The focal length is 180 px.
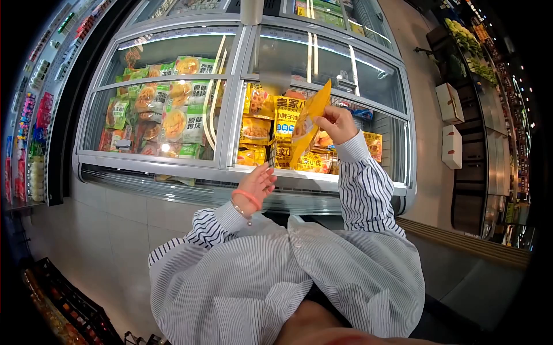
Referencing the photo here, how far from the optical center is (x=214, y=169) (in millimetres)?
519

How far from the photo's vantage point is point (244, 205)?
13.90 inches

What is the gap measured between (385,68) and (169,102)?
1.09 metres

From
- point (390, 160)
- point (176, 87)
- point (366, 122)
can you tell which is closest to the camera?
point (176, 87)

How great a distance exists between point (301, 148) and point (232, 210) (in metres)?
0.19

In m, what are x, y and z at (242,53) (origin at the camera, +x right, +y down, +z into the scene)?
(-0.114, -0.432, 0.533)

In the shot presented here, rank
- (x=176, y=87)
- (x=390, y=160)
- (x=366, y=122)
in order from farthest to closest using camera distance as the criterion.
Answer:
(x=366, y=122)
(x=390, y=160)
(x=176, y=87)

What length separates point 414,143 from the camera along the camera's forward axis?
0.63 m

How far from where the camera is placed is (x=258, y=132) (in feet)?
3.17

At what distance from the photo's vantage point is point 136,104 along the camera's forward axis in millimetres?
658

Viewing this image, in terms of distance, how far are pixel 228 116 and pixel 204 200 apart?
38.5 centimetres

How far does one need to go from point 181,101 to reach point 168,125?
0.12 m

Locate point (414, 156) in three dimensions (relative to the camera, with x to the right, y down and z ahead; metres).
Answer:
(0.654, -0.074, 0.627)

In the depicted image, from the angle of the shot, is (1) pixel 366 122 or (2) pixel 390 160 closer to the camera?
(2) pixel 390 160

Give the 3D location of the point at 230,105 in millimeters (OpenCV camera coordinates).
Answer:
(-137, -211, 523)

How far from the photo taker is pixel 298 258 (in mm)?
243

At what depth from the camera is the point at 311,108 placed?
1.163 feet

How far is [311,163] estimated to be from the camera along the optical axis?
0.85 metres

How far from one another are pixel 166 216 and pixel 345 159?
1.51 m

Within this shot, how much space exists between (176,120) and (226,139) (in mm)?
331

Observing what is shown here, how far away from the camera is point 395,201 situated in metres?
0.81

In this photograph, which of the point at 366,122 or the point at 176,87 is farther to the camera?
the point at 366,122
